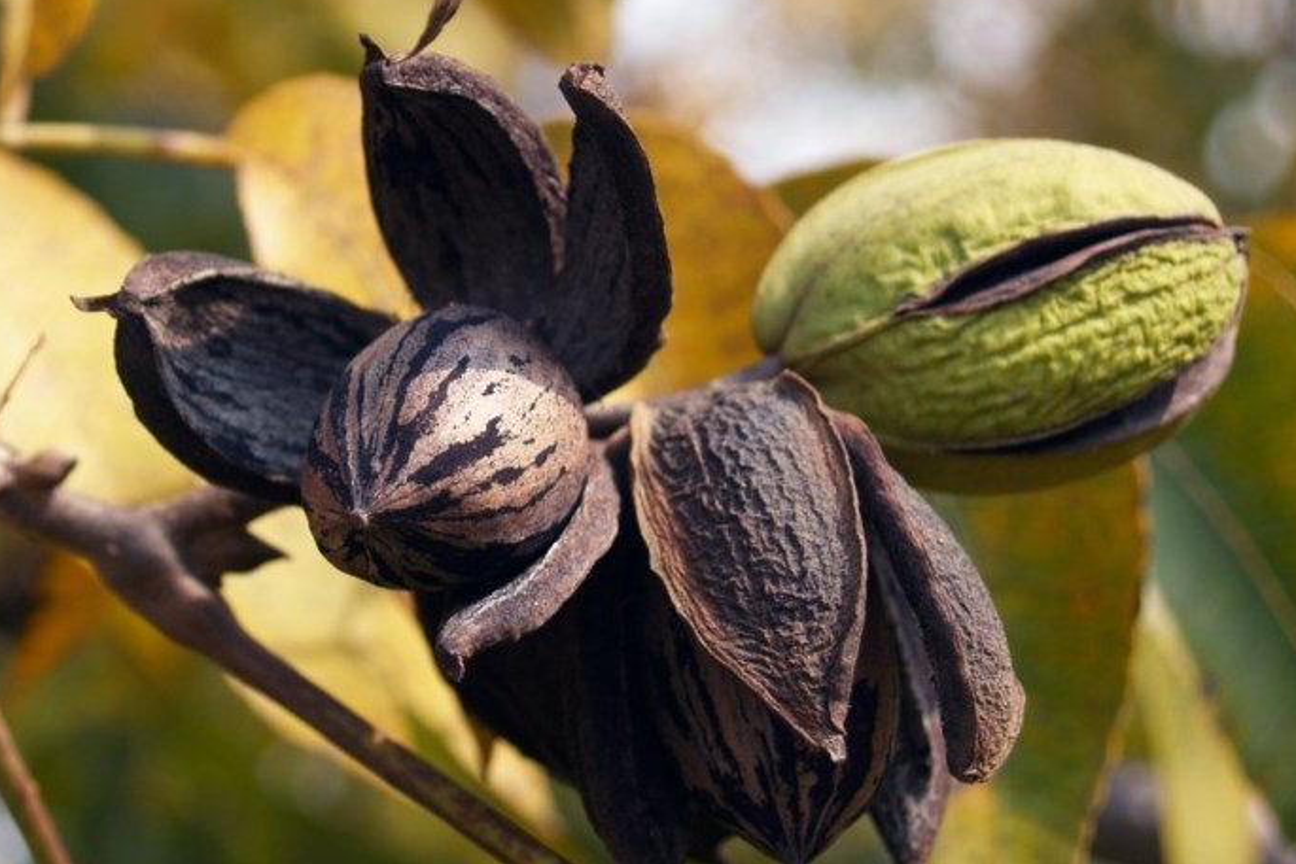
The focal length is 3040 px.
[request] Need depth of the nut in husk at (1007,307) from the camera. Use mm. Return JSON.
[reply] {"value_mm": 270}
[request] In terms of distance to the camera, which is greater: the pecan cluster or the yellow leaf at (1196,813)? Return JSON.
[reply] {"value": "yellow leaf"}
[request] Estimate how far from the lens the striped pecan shell at (445,452) is. Use mm. Return JSON.
[reply] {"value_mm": 250}
[request] Point (1086,339) and point (1054,628): which one is nearer to the camera? Return JSON.
[reply] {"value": "point (1086,339)"}
[request] how far away is point (273,409) from the camera in this shot
Use mm. Return JSON.
[reply] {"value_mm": 269}
[request] From this vantage point, how far off is the green leaf at (1058,742), in mm? Return JSON.
[reply] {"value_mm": 328}
[request] Compute the depth of point (598,250) in camera coordinates. Use mm. Return JSON.
[reply] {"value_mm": 271}
